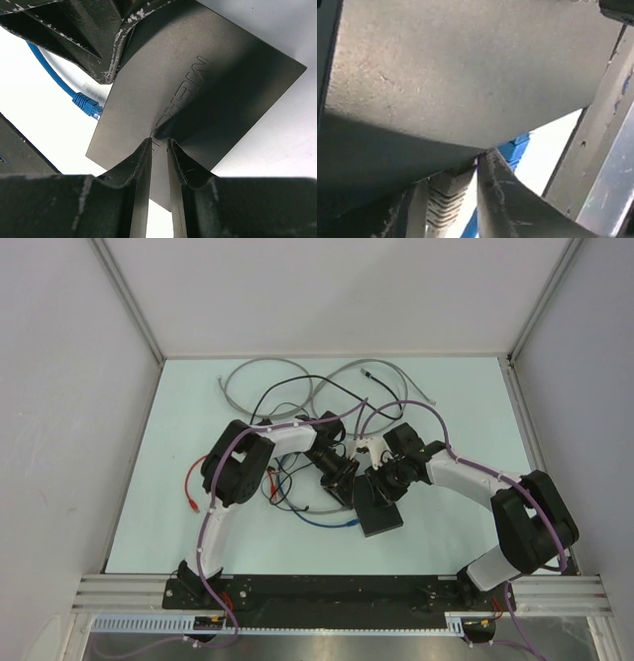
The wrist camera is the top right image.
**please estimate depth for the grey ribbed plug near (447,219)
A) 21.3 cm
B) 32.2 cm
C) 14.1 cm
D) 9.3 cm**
C

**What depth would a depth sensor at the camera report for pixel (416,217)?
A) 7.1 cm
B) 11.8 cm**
B

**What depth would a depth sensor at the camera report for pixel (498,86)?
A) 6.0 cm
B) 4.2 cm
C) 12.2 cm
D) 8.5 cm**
C

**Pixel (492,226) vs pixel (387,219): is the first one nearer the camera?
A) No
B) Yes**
A

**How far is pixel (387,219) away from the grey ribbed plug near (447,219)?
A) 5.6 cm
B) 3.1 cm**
A

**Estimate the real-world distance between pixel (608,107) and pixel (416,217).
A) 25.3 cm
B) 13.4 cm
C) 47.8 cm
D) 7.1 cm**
A

